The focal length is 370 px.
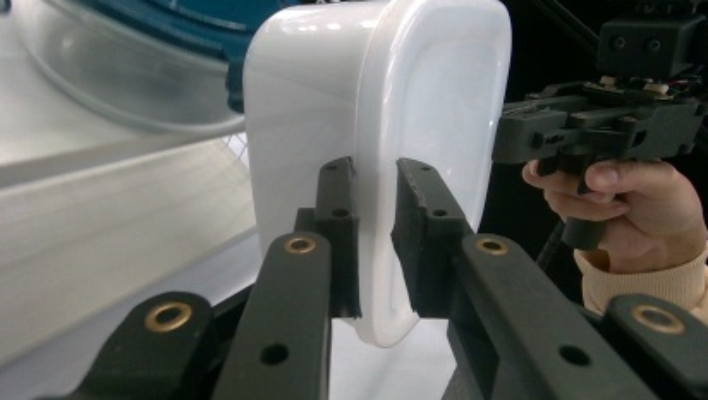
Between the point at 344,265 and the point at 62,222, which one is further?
the point at 62,222

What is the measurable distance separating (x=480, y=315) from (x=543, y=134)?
0.155 m

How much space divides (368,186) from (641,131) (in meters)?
0.154

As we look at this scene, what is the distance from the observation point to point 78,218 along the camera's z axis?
0.336 meters

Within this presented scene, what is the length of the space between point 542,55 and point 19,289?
1.159 metres

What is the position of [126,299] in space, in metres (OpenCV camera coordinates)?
(-0.198, 0.087, 0.321)

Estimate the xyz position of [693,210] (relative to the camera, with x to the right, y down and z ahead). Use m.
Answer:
(0.231, 0.007, 0.254)

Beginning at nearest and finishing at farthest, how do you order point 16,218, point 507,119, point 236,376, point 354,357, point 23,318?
point 236,376 → point 507,119 → point 23,318 → point 16,218 → point 354,357

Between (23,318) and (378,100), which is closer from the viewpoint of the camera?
(378,100)

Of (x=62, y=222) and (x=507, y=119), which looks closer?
(x=507, y=119)

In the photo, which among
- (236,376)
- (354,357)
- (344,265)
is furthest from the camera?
(354,357)

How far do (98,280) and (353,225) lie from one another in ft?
1.053

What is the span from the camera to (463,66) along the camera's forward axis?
0.170 meters

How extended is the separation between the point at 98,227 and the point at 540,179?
377 mm

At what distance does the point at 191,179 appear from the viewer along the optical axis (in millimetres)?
436

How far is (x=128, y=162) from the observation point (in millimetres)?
402

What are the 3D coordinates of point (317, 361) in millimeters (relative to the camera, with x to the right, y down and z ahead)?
(-5, 21, 49)

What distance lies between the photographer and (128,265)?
1.095 ft

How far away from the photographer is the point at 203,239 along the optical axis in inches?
15.49

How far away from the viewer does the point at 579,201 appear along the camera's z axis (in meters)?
0.258

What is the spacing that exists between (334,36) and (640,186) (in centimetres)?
20.8

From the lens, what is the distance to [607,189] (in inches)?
8.46

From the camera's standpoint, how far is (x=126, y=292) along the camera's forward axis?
0.319m
